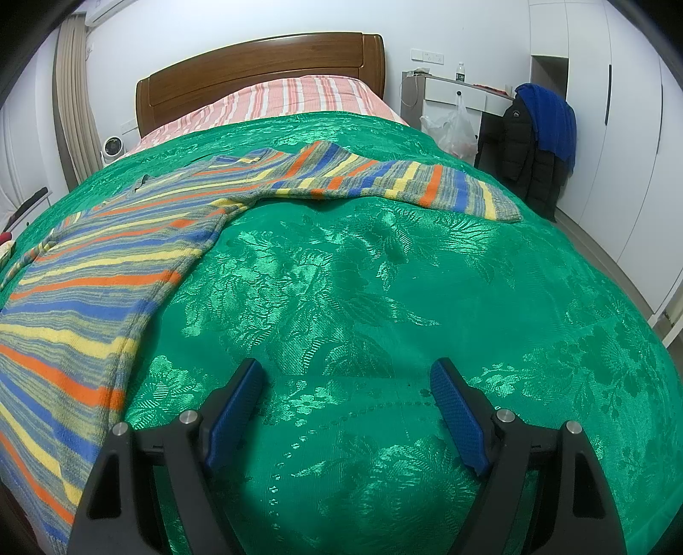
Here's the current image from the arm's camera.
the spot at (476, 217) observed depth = 16.7 cm
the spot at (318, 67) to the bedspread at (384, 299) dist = 182.4 cm
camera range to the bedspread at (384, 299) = 13.8 cm
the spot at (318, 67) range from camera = 122.1 cm
